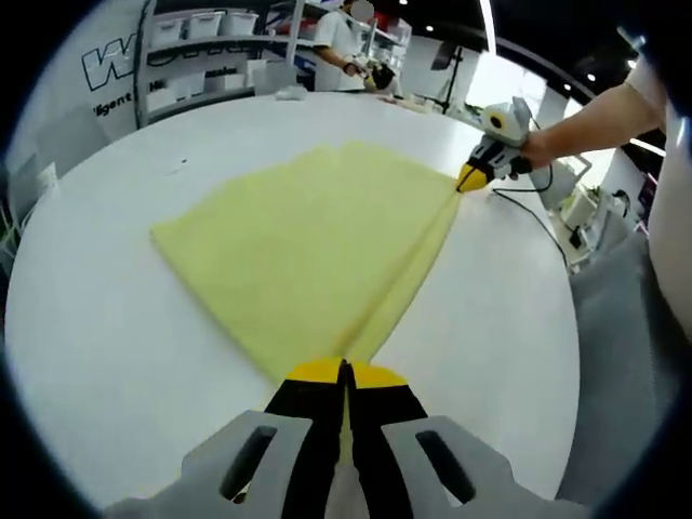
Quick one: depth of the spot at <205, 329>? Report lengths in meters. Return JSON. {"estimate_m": 0.119}
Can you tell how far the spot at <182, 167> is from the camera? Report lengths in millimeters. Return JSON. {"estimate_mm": 254}
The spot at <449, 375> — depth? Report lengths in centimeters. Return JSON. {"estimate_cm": 12.7}
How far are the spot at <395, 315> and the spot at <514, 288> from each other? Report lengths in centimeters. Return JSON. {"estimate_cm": 15.0}
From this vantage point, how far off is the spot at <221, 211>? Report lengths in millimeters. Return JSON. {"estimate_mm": 189}
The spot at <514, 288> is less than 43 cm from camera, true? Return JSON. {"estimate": true}
